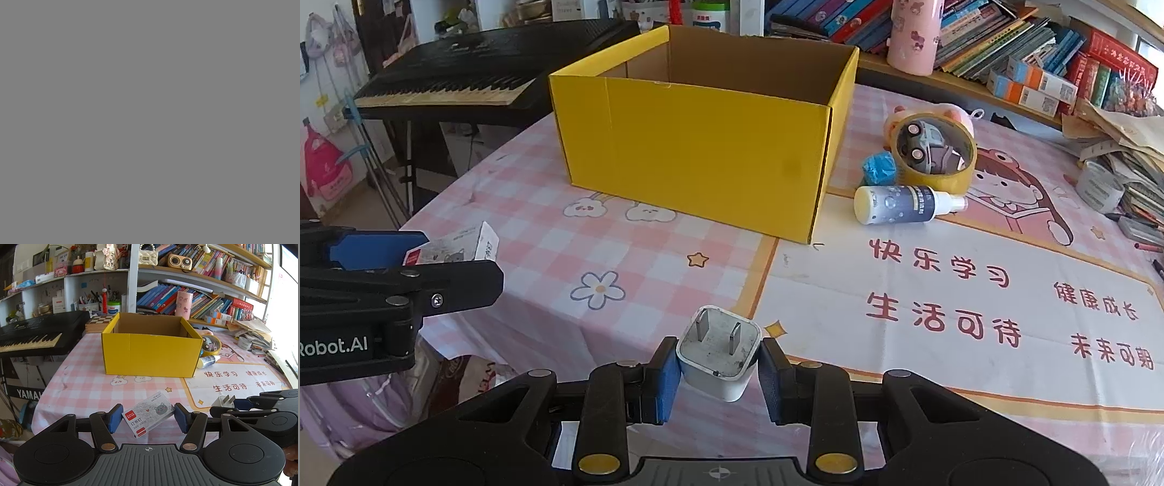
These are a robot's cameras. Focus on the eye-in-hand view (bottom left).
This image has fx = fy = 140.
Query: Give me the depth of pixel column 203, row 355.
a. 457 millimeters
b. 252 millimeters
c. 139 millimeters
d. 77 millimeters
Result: a
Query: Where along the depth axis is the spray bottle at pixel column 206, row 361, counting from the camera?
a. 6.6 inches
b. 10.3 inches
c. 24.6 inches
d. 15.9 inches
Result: d
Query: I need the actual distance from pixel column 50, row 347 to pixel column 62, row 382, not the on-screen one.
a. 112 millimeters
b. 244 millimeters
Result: b
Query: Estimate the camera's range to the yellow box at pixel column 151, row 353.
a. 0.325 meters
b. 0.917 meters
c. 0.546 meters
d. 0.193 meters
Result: a
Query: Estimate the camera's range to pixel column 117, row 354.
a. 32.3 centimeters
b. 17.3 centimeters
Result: a
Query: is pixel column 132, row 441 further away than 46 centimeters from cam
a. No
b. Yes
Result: a
